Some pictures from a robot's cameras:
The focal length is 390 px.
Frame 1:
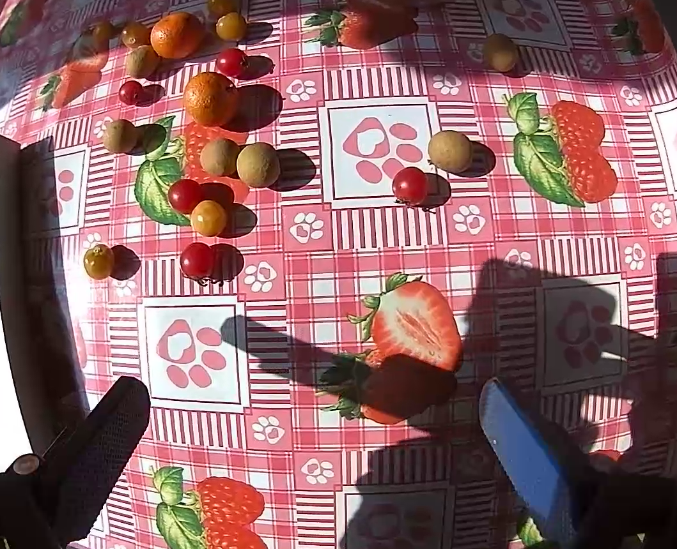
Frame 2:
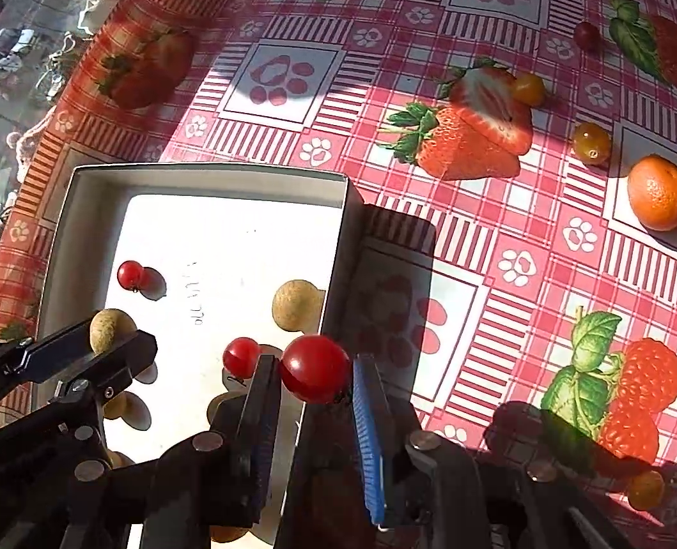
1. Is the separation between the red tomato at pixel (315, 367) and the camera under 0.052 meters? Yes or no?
No.
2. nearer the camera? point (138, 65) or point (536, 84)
point (536, 84)
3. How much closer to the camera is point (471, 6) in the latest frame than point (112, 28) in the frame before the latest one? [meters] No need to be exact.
0.04
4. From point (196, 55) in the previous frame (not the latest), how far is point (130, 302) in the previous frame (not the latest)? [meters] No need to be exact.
0.19
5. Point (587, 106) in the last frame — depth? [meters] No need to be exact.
0.19
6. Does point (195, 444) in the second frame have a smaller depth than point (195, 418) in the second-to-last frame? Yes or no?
Yes.
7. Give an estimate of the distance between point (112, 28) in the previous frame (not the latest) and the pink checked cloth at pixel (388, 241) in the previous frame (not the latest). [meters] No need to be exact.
0.30
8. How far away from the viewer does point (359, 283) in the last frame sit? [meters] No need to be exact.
0.21
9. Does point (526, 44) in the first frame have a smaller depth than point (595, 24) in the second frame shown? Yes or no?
No.
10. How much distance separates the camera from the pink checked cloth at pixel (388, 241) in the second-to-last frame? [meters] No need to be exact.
0.23
